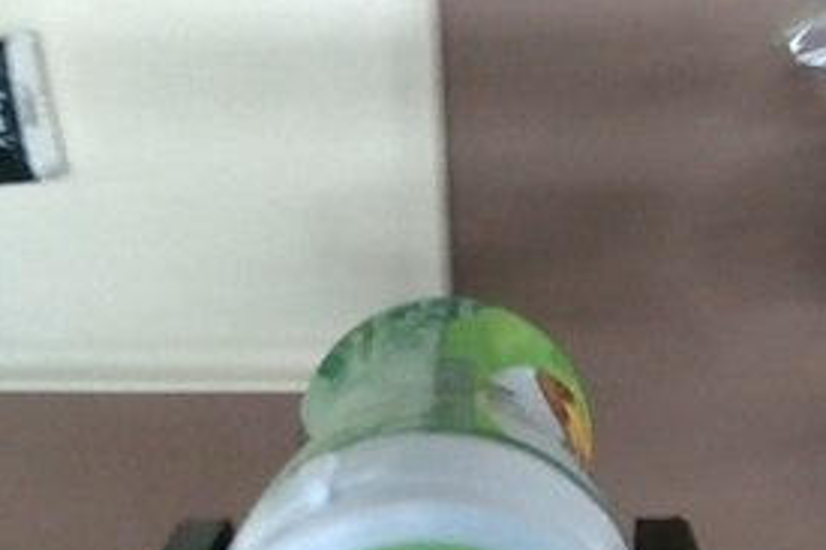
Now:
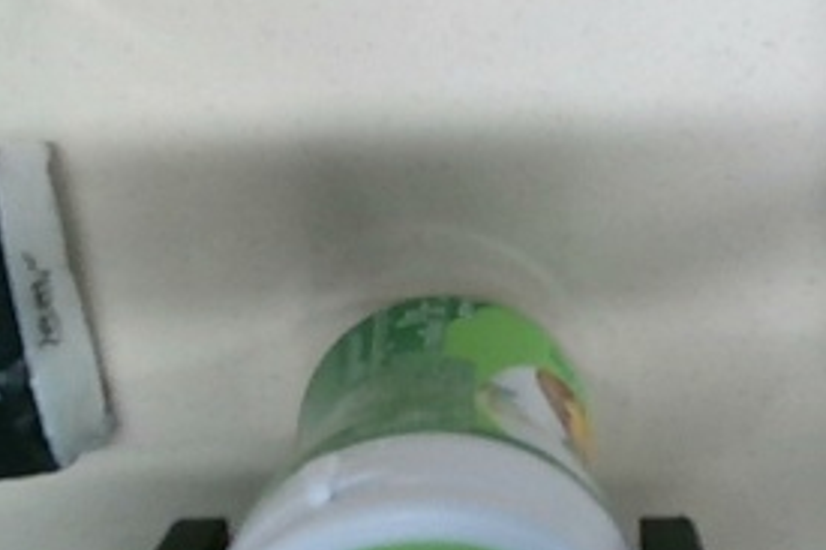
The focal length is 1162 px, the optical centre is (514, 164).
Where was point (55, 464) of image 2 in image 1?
[35, 177]
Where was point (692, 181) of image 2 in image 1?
[332, 66]
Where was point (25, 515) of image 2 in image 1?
[22, 209]
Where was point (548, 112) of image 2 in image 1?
[265, 30]
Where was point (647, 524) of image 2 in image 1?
on the gripper
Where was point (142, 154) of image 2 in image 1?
[78, 40]
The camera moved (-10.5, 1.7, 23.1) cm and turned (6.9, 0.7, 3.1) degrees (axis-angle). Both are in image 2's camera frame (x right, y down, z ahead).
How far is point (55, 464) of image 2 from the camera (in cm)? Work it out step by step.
Same point in image 1: (35, 177)
Lens distortion: small
With the camera's turn undone = (35, 177) rotated by (-6.9, -0.7, -3.1) degrees = (19, 345)
Shift in y = 345 - 464 = -119 px
Pixels from centre = 345 - 164 = 181 px
Depth = (focal length * move down - pixels from centre * move ahead) / shift = (1162 * 1.7 - 181 * 23.1) / (-119) = (1975.4 - 4181.1) / (-119) = -2205.7 / (-119) = 18.5 cm
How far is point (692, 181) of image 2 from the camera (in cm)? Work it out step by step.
Same point in image 1: (332, 66)
Lens distortion: small
With the camera's turn undone = (332, 66) rotated by (-6.9, -0.7, -3.1) degrees = (317, 216)
Shift in x = 317 - 692 = -375 px
Pixels from centre = 317 - 514 = -197 px
Depth = (focal length * move right - pixels from centre * move ahead) / shift = (1162 * (-10.5) - (-197) * 23.1) / (-375) = (-12201 - (-4550.7)) / (-375) = -7650.3 / (-375) = 20.4 cm
